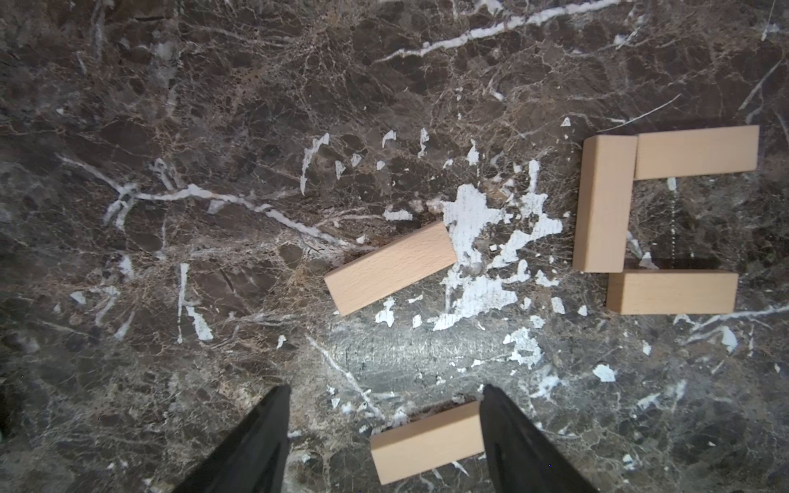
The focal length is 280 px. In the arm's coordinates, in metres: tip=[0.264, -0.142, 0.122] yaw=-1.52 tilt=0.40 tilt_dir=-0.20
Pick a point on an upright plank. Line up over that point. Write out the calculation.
Upright plank: at (602, 204)
Where the gripper would land: (370, 306)
Gap right in the image ~ 0.162 m
Gap up in the image ~ 0.069 m
Image right, in the arm's axes = (cos(yaw), sin(yaw)) = (cos(-1.52), sin(-1.52)) = (0.051, -0.999)
Image up, in the arm's axes = (-sin(yaw), cos(yaw)) = (0.999, 0.051)
Move = gap right * image right + gap up * image up = 0.162 * (0.051, -0.999) + 0.069 * (0.999, 0.051) = (0.077, -0.158) m
Goal = tip + move = (0.264, -0.142) + (0.077, -0.158) = (0.341, -0.300) m
Distance to move = sqrt(0.077**2 + (-0.158)**2) = 0.176 m
Lined up to begin with (within 0.02 m)? 0.176 >= 0.02, so no
